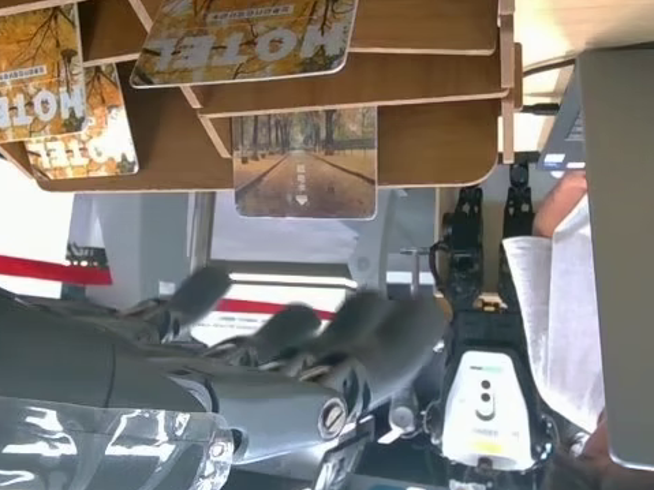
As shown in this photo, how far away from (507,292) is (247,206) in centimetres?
200.2

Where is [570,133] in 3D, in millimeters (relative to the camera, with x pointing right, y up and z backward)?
(196, 91, -480)

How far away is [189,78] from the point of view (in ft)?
0.427

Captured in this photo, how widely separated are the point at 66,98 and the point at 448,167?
12.7 centimetres

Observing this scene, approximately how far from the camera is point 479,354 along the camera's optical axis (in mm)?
1942

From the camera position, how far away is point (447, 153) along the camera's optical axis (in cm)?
19.6

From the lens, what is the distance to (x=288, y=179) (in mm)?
206

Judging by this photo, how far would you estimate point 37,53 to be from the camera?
0.185 meters

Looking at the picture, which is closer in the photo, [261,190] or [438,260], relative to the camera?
[261,190]

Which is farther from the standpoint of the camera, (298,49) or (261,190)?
(261,190)

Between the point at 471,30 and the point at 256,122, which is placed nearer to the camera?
the point at 471,30

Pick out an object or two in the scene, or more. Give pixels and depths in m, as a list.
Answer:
- tray (404, 8): 0.162 m

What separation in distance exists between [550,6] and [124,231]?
1198 millimetres

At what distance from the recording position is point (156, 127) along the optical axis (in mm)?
228

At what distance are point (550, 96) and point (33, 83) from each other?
14.39 inches

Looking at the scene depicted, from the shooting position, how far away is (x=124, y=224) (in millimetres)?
1361

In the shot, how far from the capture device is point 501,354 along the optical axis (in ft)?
6.335

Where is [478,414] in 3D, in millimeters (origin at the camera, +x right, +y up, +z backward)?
(482, -540, -1925)
